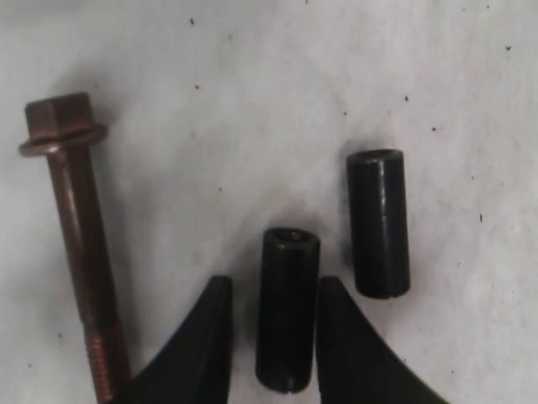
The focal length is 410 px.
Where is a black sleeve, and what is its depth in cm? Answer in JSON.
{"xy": [289, 311], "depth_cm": 10.1}
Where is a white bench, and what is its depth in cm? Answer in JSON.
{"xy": [251, 60], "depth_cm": 10.5}
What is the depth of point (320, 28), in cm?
10.7
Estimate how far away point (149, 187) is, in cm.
10.8
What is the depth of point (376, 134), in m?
0.12
